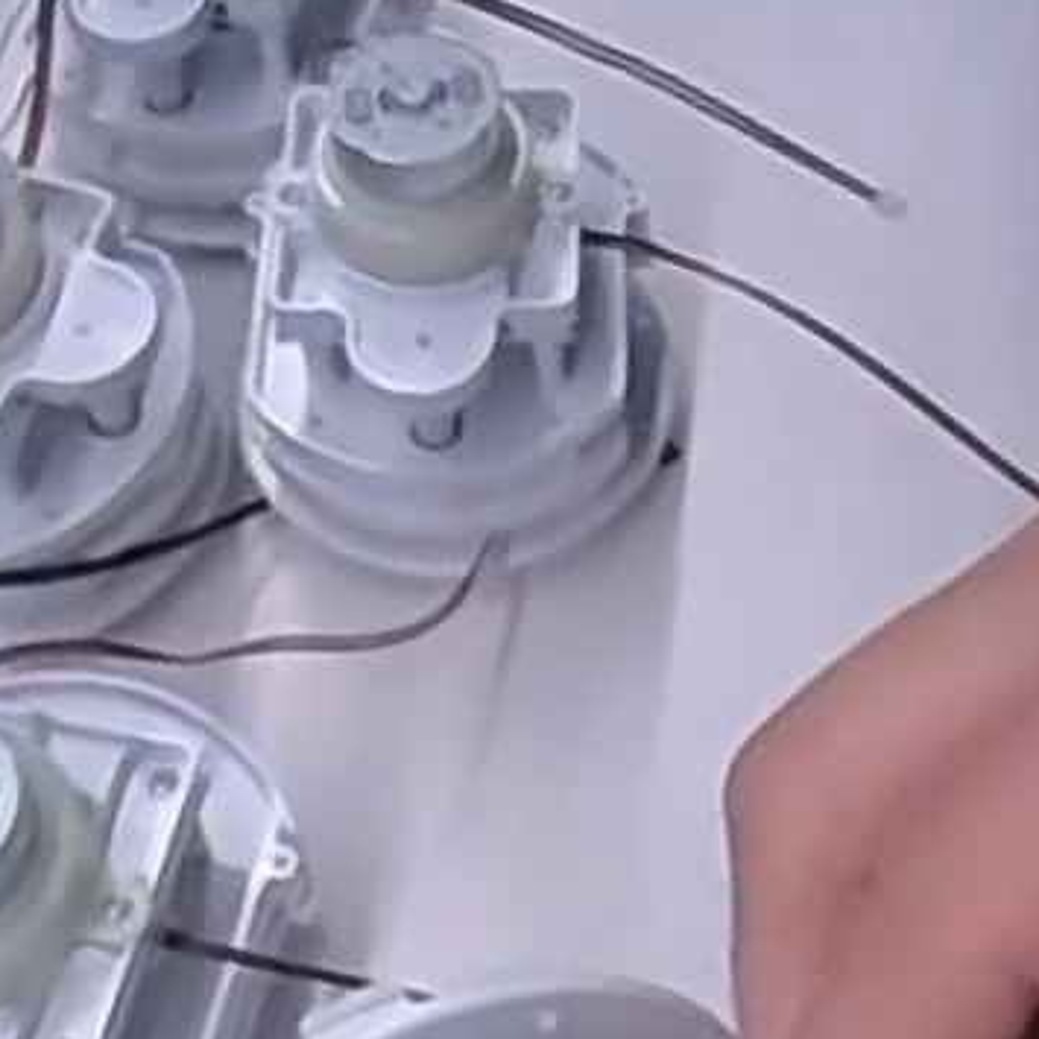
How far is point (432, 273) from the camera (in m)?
0.298
